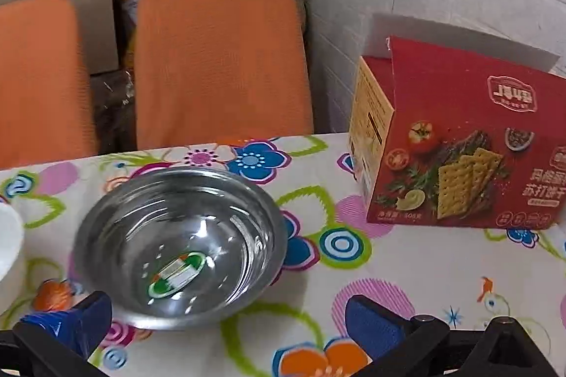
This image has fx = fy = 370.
Determine whether the shiny metal bowl is narrower than 10 centimetres.
1. No 2. Yes
Answer:
1
Using depth, how far is the red cracker box at (x=460, y=138) from the shiny metal bowl at (x=181, y=247)?
1. 23 centimetres 2. 13 centimetres 3. 7 centimetres 4. 41 centimetres
Answer:
1
Looking at this photo, what's the depth of the shiny metal bowl?
1. 27 centimetres 2. 53 centimetres
Answer:
1
